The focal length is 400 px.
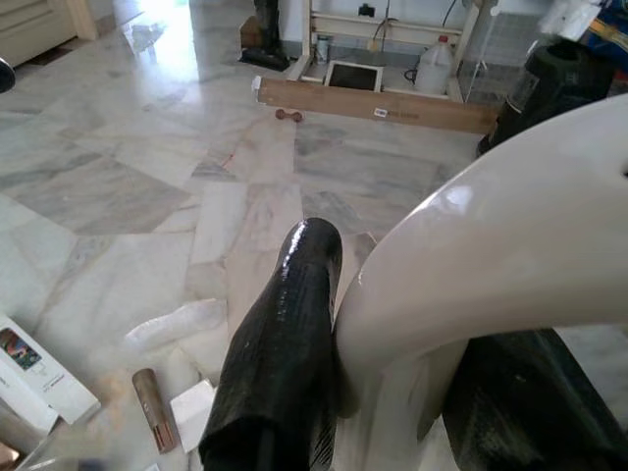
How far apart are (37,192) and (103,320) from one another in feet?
1.843

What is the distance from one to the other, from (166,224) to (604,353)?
1.133m

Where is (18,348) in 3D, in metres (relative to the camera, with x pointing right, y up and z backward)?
(-0.579, -0.233, -0.781)

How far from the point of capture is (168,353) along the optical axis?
0.831 m

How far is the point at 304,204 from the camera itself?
1209mm

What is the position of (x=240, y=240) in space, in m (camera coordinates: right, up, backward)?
(-0.196, -0.029, -1.082)

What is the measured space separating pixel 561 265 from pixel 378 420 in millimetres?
39

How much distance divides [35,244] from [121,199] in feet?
0.816

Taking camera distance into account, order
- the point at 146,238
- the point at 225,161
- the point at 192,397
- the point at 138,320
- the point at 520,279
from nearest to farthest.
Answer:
the point at 520,279, the point at 192,397, the point at 138,320, the point at 146,238, the point at 225,161

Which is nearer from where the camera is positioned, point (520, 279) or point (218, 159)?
point (520, 279)

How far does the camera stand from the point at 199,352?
838 mm

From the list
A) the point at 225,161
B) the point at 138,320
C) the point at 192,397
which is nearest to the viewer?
the point at 192,397

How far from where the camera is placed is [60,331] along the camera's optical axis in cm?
85.5

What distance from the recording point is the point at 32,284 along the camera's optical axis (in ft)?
3.086

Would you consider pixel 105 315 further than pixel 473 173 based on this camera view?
Yes

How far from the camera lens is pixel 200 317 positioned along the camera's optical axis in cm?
89.4

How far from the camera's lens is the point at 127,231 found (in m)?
1.087

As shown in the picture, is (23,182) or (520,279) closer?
(520,279)

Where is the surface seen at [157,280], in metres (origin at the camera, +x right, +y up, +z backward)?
(-0.379, -0.122, -0.970)

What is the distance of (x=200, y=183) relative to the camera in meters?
1.255

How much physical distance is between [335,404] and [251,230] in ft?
3.499

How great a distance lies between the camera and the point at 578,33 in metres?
1.160

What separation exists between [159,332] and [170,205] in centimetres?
43.7
